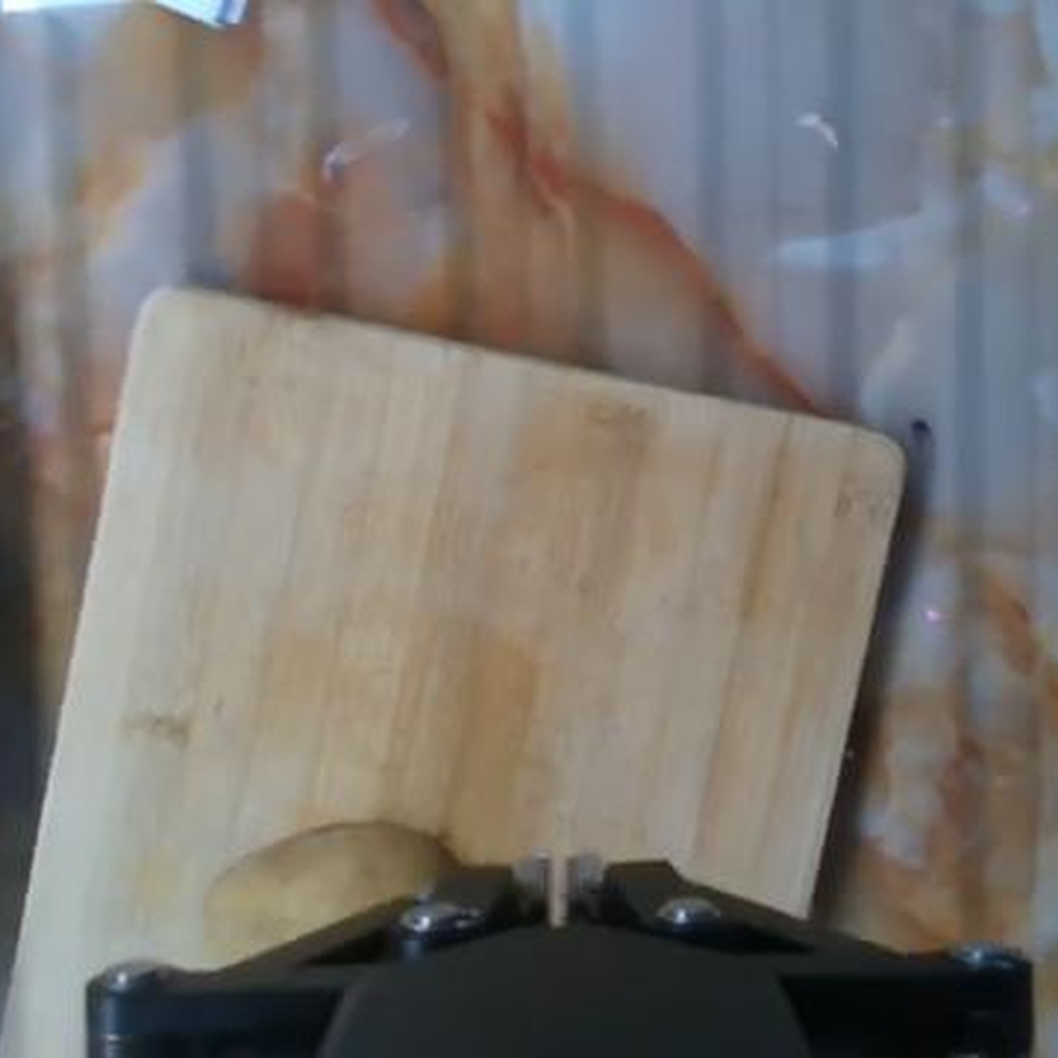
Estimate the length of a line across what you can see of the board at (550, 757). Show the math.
Actual size ≈ 23.5 cm
Endpoints: (72, 666), (828, 811)
Size in pixels = √((828 - 72)² + (811 - 666)²) = 770 px
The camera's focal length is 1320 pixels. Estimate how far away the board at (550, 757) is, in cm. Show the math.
Distance from the camera = focal length · actual size / size in pixels = 1320 · 23.5 / 770 = 40.3 cm
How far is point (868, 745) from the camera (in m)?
0.427
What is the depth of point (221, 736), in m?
0.405
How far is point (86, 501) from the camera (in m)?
0.418
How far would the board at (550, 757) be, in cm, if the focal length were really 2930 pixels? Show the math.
Distance from the camera = focal length · actual size / size in pixels = 2930 · 23.5 / 770 = 89.4 cm
